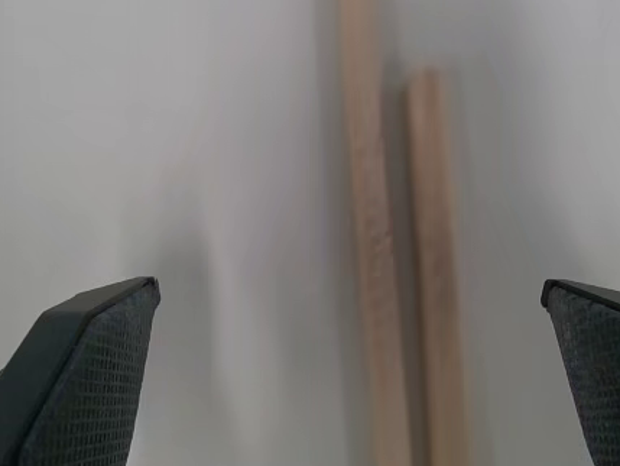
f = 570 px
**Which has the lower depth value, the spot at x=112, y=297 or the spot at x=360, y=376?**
the spot at x=112, y=297

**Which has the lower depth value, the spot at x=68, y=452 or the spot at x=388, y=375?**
the spot at x=68, y=452

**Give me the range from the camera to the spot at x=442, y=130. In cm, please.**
~13.7 cm

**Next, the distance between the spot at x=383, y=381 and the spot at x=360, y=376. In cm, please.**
~0.5 cm

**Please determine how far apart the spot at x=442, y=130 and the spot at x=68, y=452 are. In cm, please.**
~10.6 cm

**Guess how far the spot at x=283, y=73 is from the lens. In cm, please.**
~13.8 cm

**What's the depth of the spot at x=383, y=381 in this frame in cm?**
~12.2 cm

